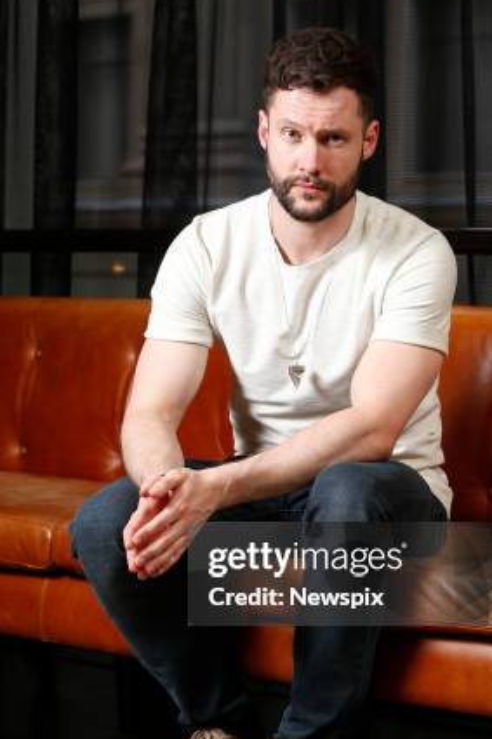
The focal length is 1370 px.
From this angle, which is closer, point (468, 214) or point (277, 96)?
point (277, 96)

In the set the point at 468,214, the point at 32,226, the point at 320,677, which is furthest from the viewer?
the point at 32,226

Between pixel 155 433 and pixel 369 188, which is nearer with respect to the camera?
pixel 155 433

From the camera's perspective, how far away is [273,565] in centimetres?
201

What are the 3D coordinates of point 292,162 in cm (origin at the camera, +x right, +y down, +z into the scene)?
(7, -32, 216)

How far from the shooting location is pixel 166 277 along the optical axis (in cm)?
228

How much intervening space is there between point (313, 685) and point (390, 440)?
38 cm

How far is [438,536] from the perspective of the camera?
2.07 meters

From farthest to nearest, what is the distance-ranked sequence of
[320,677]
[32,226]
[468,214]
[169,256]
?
[32,226], [468,214], [169,256], [320,677]

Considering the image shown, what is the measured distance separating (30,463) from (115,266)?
62 centimetres

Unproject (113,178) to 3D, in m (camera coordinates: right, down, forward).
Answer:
(-0.33, -0.47, 3.40)

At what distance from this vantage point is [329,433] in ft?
6.69

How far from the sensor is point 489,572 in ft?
6.53

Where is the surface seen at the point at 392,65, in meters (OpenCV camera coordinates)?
(0.32, -0.66, 2.98)

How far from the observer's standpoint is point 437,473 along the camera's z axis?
2201 mm

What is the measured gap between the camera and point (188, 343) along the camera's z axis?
7.38 feet

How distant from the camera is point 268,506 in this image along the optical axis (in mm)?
2144

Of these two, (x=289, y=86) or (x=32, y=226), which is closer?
(x=289, y=86)

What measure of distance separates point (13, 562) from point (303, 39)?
3.30 feet

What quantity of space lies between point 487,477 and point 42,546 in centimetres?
81

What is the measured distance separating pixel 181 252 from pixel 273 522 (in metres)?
0.50

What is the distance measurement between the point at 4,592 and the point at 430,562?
80 centimetres

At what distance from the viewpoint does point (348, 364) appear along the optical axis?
7.10 feet
